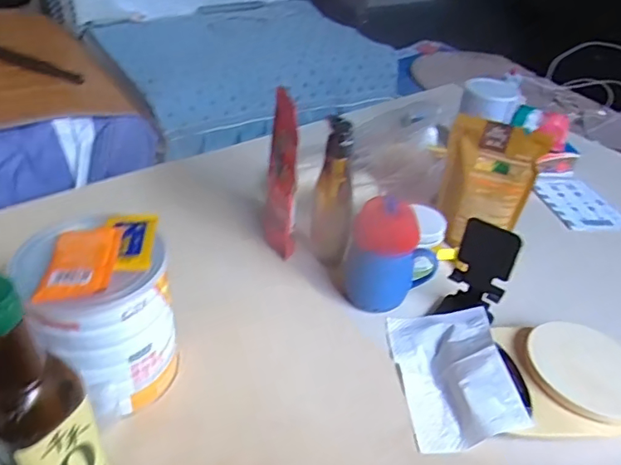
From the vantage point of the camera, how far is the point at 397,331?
627 mm

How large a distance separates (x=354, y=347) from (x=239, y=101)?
3.430 ft

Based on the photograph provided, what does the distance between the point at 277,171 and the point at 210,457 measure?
0.349 metres

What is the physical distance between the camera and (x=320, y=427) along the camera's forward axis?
0.488m

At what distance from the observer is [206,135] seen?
1444mm

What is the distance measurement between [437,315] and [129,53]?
4.165 feet

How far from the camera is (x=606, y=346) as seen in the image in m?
0.574

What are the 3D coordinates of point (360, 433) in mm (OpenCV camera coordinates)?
(48, 193, 494)

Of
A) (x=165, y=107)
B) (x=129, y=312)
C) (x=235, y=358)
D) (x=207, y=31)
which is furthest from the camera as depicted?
(x=207, y=31)

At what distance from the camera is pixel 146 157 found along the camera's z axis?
1323 millimetres

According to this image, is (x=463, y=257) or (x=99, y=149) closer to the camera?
(x=463, y=257)

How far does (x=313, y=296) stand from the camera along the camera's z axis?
641 mm

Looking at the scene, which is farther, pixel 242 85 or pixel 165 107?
pixel 242 85

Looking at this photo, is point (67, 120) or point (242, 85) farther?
point (242, 85)

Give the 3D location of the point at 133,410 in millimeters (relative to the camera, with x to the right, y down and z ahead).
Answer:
(-175, 176, 508)

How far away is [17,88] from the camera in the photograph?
1238mm

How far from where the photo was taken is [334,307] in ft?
2.094

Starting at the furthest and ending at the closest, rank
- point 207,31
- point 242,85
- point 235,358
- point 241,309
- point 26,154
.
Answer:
point 207,31
point 242,85
point 26,154
point 241,309
point 235,358

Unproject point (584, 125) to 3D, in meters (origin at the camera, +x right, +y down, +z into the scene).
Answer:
(0.887, -0.345, 1.664)

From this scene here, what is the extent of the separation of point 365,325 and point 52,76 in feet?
3.594

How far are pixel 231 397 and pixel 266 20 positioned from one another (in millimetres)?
1564

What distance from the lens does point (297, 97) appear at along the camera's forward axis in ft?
5.145

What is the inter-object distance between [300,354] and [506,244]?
10.21 inches
